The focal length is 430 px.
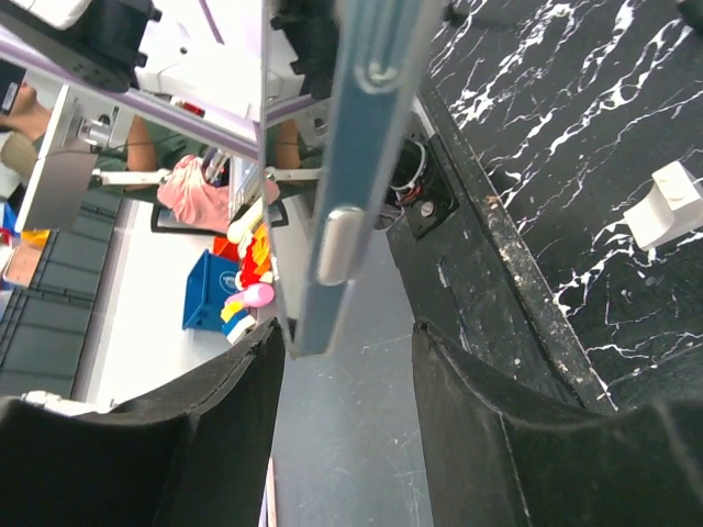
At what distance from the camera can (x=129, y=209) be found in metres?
2.684

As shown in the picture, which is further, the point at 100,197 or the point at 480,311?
the point at 100,197

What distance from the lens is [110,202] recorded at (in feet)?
8.523

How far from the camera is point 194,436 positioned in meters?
0.064

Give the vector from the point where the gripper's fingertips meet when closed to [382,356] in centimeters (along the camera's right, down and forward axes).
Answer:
(3.8, 8.6, 36.8)

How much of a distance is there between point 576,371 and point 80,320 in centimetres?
239.3

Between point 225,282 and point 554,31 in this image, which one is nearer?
point 554,31

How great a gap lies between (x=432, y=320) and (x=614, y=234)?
19.8 centimetres

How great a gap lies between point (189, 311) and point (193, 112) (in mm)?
1930

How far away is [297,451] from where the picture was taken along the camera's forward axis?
2.022 ft

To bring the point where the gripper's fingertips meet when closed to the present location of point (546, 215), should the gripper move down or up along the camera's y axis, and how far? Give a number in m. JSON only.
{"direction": "up", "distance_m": 0.067}

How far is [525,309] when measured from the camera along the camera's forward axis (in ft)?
1.258

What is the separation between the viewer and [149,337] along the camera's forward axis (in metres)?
2.358

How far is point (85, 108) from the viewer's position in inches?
32.54

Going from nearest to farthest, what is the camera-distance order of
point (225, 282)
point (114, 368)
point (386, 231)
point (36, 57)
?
point (386, 231)
point (36, 57)
point (114, 368)
point (225, 282)

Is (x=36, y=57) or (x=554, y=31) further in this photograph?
(x=36, y=57)

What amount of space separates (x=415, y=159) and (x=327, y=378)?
12.51 inches

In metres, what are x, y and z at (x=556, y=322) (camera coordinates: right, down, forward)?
(0.169, 0.045, 0.355)

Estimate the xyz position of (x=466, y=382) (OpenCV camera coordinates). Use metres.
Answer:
(0.023, 0.023, 0.087)

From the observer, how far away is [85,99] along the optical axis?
810 millimetres

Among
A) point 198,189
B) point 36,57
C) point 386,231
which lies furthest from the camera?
point 198,189

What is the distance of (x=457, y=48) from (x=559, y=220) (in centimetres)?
31.3

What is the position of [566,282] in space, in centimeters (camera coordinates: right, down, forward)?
(17.7, 1.2, 35.4)

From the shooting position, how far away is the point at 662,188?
0.276m

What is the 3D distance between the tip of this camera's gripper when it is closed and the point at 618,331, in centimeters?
25.5

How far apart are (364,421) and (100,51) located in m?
0.468

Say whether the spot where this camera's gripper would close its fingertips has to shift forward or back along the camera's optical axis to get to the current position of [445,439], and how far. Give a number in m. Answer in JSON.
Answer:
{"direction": "back", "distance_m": 0.054}
